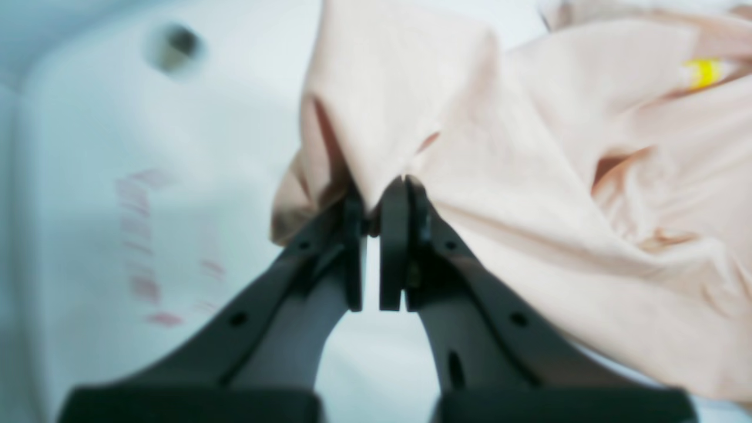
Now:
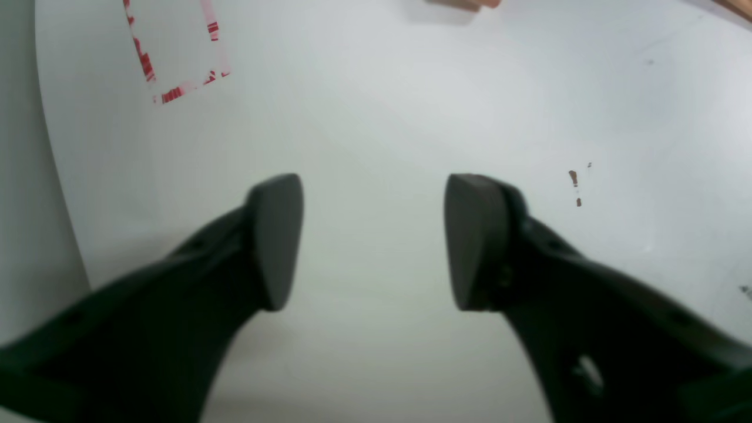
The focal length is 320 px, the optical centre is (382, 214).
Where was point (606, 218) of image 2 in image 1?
out of view
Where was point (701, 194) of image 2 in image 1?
out of view
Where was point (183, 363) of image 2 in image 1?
on the gripper
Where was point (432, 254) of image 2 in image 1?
out of view
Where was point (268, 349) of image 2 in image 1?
out of view
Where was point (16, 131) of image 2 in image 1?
out of view
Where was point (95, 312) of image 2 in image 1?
on the gripper
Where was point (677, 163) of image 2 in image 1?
out of view
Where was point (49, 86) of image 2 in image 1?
[40, 289]
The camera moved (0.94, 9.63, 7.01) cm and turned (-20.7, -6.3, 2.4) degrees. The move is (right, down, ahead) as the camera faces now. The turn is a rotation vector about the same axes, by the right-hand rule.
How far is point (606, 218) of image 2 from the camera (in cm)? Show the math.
In image 1: out of view, so can't triangulate
Depth ≈ 20.0 cm
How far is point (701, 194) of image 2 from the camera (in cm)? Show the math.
In image 1: out of view, so can't triangulate
Depth ≈ 18.6 cm
